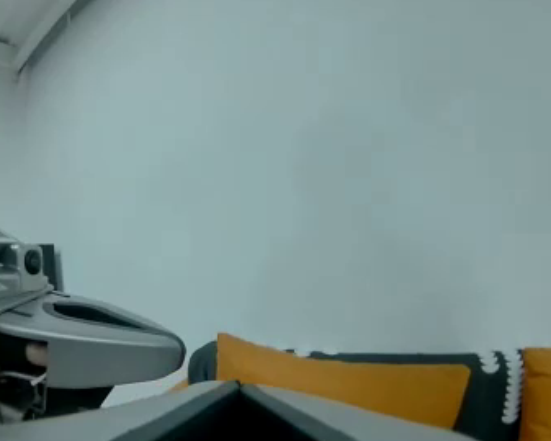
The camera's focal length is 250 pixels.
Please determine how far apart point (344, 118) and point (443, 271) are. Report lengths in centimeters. Roughly 43.0cm.
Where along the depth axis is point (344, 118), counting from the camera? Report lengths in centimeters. 61.0cm or so.
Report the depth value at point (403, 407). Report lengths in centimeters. Roughly 33.5cm from the viewpoint.
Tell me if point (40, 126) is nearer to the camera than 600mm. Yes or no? No
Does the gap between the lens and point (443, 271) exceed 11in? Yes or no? Yes
